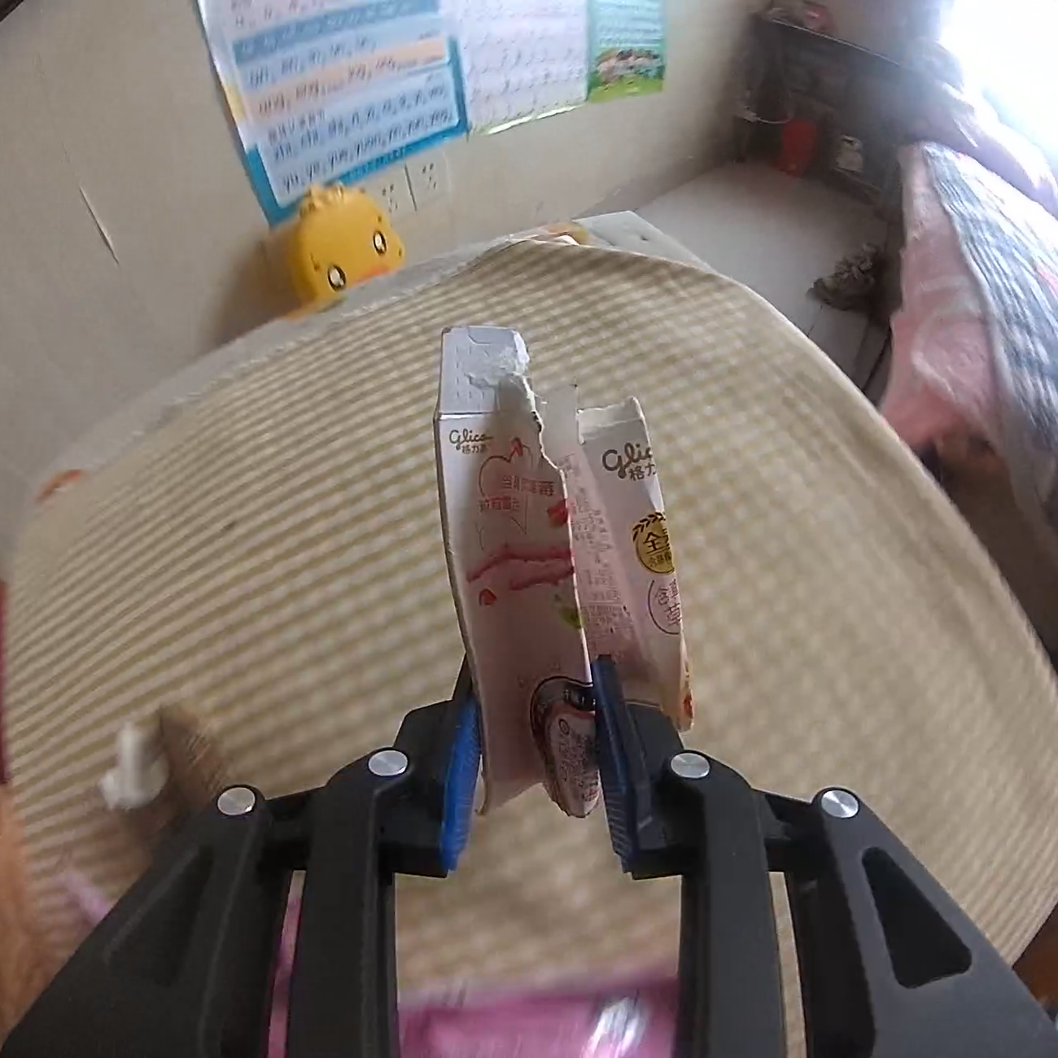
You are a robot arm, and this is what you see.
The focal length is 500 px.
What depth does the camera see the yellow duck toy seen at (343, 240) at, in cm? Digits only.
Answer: 53.5
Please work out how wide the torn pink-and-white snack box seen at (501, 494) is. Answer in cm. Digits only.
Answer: 2.4
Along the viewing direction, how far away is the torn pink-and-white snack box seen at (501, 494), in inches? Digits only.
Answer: 3.7
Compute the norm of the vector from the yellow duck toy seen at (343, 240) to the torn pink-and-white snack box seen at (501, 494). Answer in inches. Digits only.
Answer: 25.3
